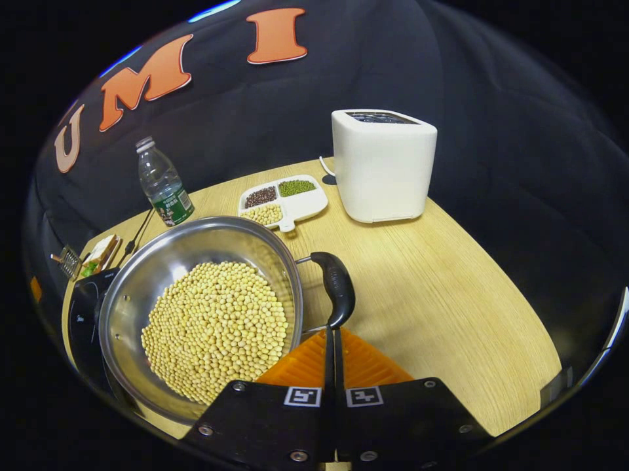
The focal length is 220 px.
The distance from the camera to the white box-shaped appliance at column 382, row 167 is 0.21 meters.
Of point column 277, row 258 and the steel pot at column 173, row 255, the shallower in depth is point column 277, row 258.
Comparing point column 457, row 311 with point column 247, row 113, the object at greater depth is point column 247, row 113.
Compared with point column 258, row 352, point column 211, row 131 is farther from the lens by 0.29 meters.
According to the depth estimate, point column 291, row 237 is 0.29 meters from the camera.
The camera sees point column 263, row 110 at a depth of 0.45 meters.
